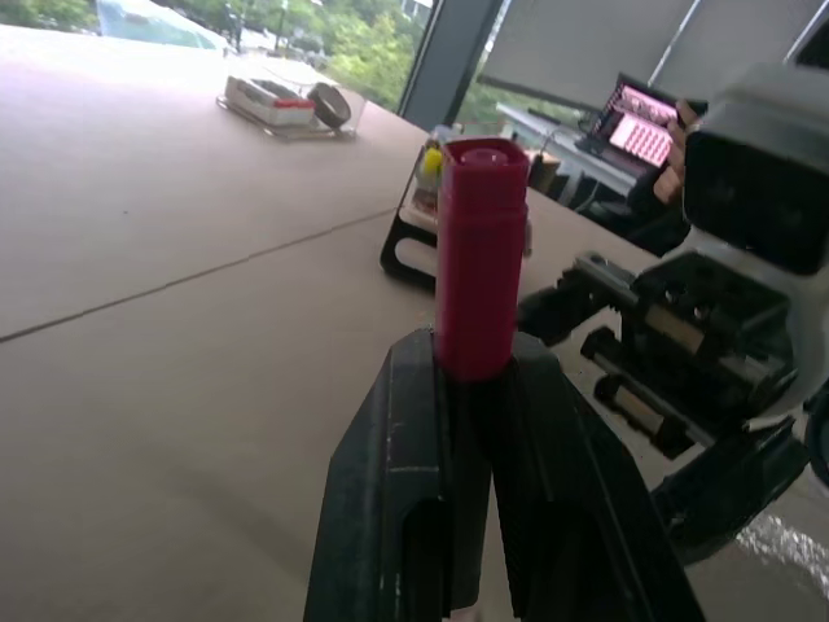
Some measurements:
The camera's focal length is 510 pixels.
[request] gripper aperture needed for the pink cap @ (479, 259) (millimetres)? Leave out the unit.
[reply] 12
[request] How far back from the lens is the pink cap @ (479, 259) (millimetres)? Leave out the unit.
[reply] 72
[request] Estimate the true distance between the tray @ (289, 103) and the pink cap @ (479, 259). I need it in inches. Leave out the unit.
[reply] 19
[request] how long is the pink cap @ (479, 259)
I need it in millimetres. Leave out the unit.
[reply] 36
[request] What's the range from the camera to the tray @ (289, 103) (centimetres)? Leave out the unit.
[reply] 49
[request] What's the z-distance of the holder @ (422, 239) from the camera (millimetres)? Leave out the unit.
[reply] 340
